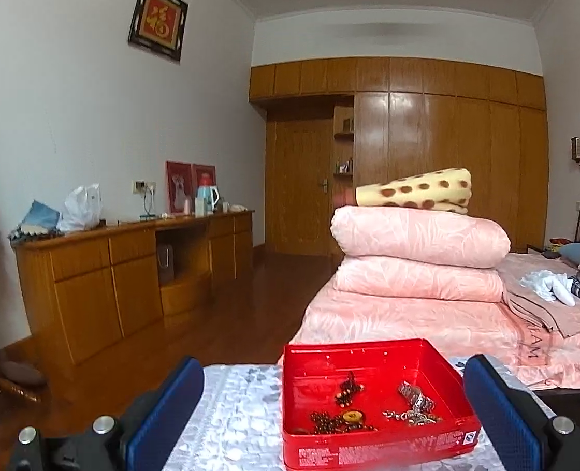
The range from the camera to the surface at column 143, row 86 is 2.17 m.
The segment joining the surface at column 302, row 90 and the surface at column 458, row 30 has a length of 2.13 m.
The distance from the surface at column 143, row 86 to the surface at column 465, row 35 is 3.57 m.
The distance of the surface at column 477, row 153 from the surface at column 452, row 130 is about 0.38 m.
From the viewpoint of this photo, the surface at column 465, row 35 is 2.91 m away.
